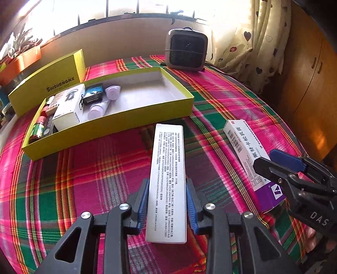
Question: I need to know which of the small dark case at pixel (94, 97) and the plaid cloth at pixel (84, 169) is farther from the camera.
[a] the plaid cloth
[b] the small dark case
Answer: b

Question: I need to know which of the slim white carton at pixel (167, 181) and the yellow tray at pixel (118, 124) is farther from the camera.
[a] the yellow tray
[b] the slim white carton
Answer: a

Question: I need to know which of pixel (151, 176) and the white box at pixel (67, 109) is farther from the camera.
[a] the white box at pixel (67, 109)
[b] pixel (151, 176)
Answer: a

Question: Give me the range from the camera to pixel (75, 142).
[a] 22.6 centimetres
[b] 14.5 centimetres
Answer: b

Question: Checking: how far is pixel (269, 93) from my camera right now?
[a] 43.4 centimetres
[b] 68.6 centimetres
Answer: b

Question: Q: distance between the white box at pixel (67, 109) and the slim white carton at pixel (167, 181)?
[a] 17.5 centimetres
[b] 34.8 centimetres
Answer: a

